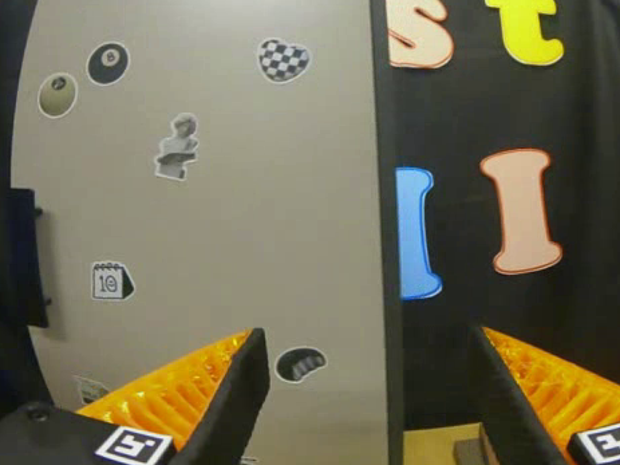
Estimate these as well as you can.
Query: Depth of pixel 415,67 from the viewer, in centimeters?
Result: 90.8cm
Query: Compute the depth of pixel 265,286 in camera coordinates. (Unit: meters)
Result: 0.405m
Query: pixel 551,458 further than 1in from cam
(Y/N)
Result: Y
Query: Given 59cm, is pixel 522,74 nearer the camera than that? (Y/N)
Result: N
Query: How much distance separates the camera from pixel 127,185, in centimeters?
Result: 38.6cm
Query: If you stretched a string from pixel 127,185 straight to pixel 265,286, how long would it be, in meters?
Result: 0.169m
